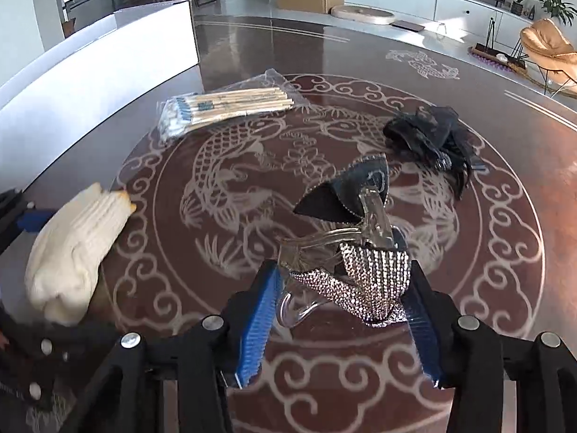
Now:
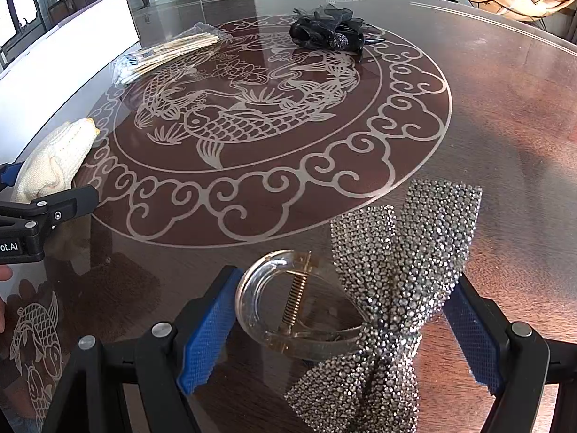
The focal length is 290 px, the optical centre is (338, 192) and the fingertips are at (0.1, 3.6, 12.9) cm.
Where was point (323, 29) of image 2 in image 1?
[427, 145]
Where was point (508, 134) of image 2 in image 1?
out of view
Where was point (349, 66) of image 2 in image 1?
[447, 203]
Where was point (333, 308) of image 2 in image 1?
out of view
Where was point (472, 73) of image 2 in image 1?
[566, 225]
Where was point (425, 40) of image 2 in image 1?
[524, 164]
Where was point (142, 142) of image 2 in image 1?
[189, 251]
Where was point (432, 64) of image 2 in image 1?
[531, 209]
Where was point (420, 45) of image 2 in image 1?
[519, 174]
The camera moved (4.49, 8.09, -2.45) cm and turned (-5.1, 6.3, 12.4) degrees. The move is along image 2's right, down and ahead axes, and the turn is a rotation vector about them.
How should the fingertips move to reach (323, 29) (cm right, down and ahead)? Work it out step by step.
Same point in image 1: (427, 145)
Lens distortion: too large to triangulate
Depth: about 22.3 cm
Right of the camera: about -1.3 cm
Down from the camera: about -14.2 cm
From the fingertips = (right, down, depth) - fingertips = (-1.3, -14.2, 22.3) - (0.1, 3.6, 12.9) = (-1.4, -17.8, 9.4) cm
Between the fingers? no
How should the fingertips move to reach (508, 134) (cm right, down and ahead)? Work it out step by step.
Same point in image 1: out of view, so can't triangulate
Depth: about 17.6 cm
Right of the camera: about 12.0 cm
Down from the camera: about -4.1 cm
From the fingertips = (right, down, depth) - fingertips = (12.0, -4.1, 17.6) - (0.1, 3.6, 12.9) = (11.9, -7.7, 4.7) cm
Between the fingers? no
